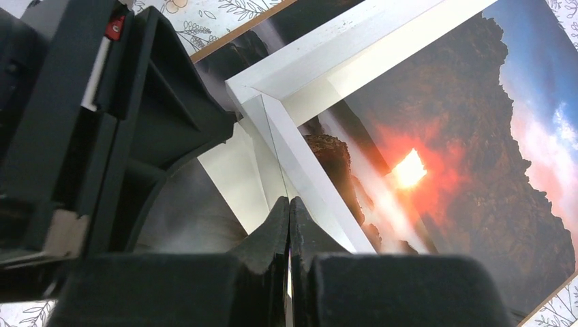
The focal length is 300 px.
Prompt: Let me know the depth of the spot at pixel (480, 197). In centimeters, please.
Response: 22.7

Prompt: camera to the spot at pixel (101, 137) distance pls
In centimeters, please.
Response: 8.0

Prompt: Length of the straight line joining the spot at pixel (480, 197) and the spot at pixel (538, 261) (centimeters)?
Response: 7.2

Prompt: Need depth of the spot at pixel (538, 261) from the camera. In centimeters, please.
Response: 23.3

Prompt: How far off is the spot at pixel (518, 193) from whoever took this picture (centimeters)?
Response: 23.2

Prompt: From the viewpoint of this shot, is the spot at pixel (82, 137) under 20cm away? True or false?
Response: true

